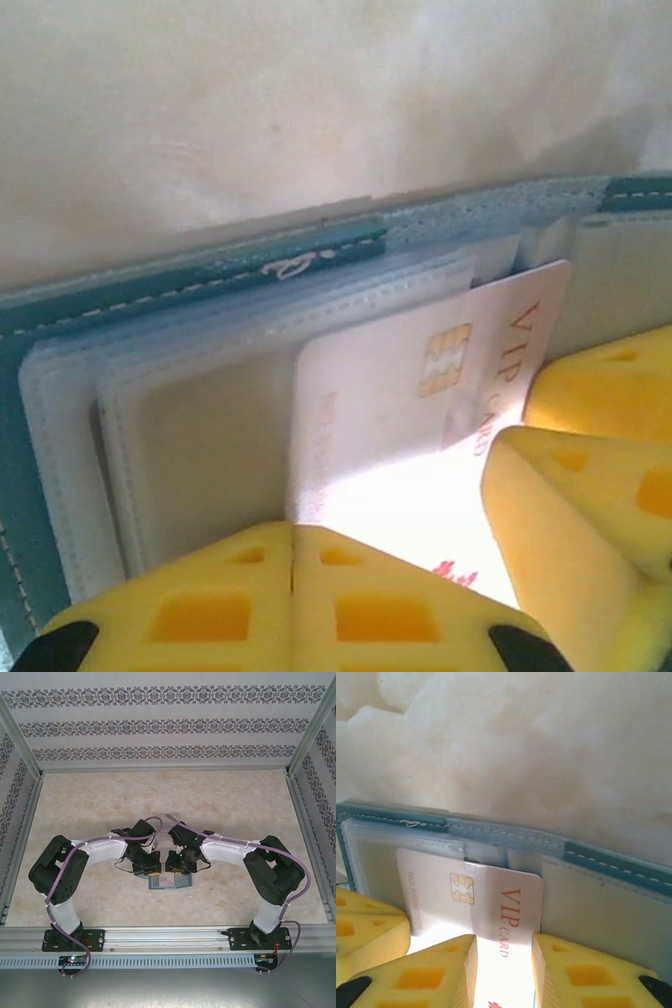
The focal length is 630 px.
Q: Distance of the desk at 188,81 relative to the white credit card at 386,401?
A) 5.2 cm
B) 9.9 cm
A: A) 5.2 cm
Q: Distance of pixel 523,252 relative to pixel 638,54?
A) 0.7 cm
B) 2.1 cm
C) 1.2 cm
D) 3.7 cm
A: D) 3.7 cm
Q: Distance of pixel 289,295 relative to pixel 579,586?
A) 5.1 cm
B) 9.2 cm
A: A) 5.1 cm
